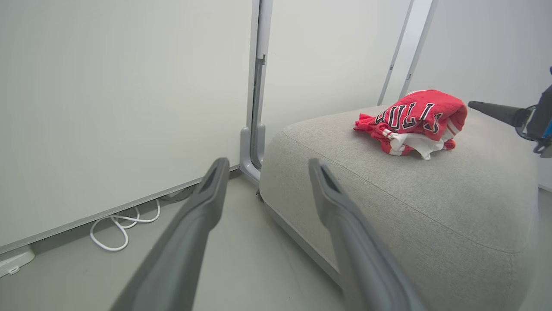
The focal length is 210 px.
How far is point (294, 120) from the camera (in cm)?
101.3
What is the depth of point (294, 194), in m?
0.524
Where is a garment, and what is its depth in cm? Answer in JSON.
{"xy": [418, 124], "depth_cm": 39.5}
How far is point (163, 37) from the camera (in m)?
0.521
